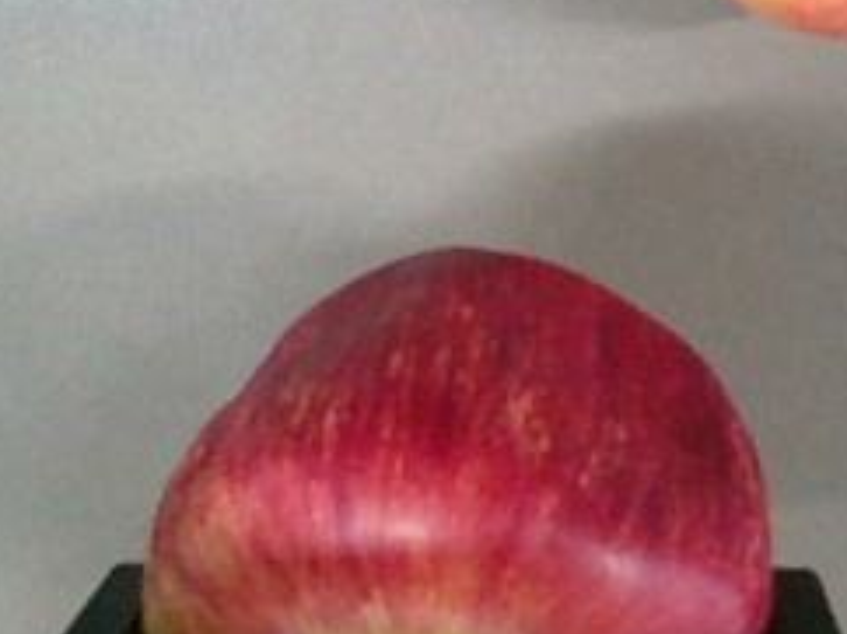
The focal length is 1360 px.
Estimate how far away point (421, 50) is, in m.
0.225
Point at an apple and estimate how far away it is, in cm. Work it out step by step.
Location: (460, 548)
Opposite edges: (145, 604), (768, 604)
Size in pixels = 768 - 145 = 623 px
Actual size ≈ 6.2 cm
Depth = focal length * actual size / size in pixels = 1360 * 6.2 / 623 = 13.5 cm
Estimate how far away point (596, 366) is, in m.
0.138
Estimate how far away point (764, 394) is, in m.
0.238
